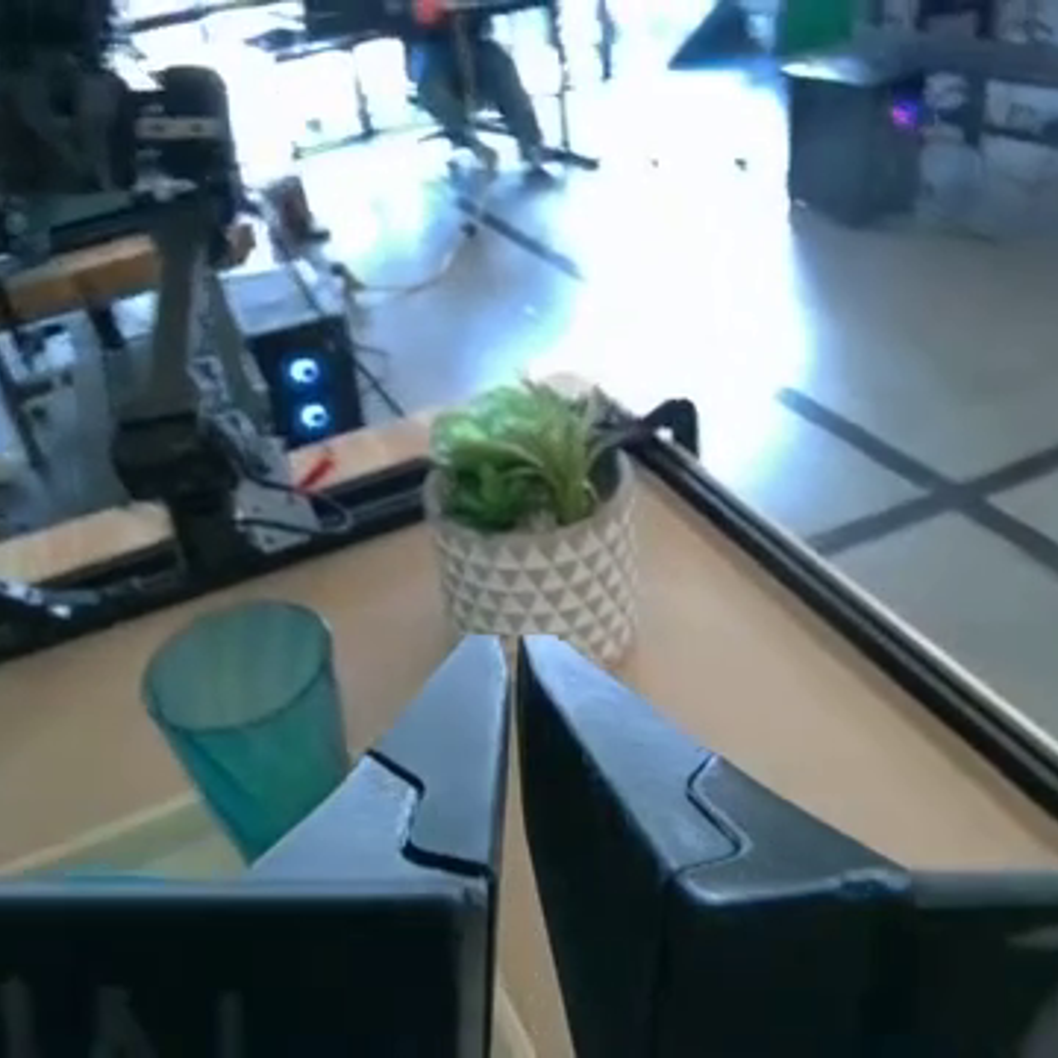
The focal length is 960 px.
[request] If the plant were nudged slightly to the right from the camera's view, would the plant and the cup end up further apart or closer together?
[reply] further apart
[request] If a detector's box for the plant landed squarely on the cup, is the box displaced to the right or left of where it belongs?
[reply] left
